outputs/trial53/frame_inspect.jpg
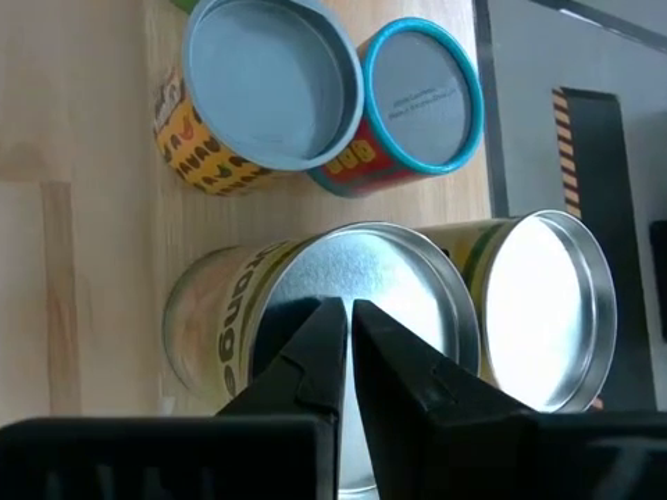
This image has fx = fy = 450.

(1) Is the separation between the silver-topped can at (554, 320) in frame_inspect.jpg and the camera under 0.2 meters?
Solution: Yes
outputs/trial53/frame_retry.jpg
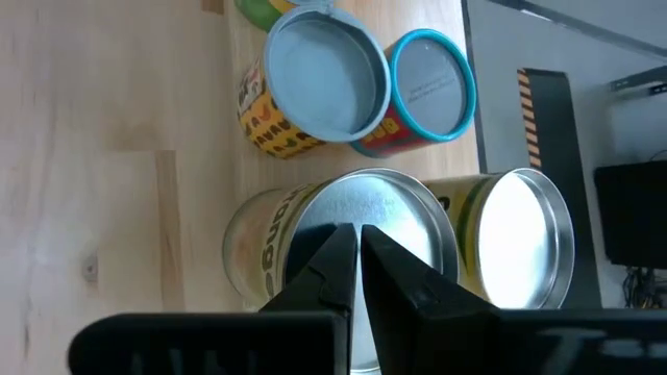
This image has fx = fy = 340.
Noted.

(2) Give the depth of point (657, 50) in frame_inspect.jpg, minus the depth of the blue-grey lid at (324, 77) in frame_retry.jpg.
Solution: 2.061 meters
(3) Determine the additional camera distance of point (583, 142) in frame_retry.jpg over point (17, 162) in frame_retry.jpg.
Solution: 1.781 meters
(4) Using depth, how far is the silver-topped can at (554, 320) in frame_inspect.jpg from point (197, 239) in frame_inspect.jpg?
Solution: 0.137 meters
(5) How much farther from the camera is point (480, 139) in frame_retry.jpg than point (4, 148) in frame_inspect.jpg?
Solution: 1.368 meters
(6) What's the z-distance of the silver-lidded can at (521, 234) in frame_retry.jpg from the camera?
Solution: 0.148 meters
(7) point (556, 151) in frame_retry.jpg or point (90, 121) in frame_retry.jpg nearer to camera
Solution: Point (90, 121) in frame_retry.jpg
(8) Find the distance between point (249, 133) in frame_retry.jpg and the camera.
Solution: 0.189 meters
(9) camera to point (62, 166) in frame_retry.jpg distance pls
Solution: 0.187 meters
